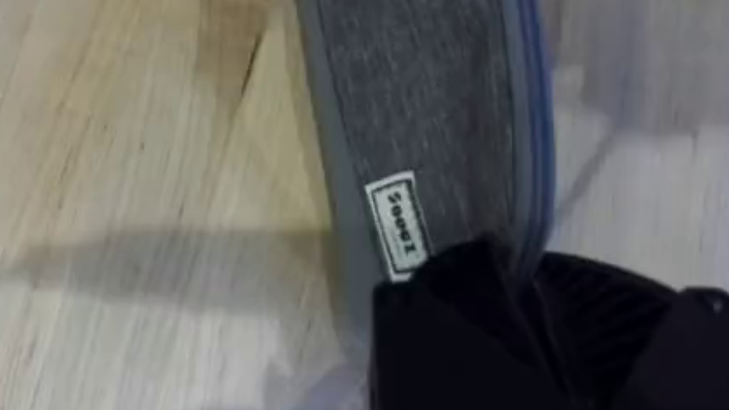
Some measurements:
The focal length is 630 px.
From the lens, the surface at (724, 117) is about 310 millimeters away.
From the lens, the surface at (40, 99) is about 261 millimeters away.
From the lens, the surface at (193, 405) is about 248 millimeters away.
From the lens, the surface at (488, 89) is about 196 millimeters away.
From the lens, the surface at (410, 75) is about 208 millimeters away.
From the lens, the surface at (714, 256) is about 295 millimeters away.
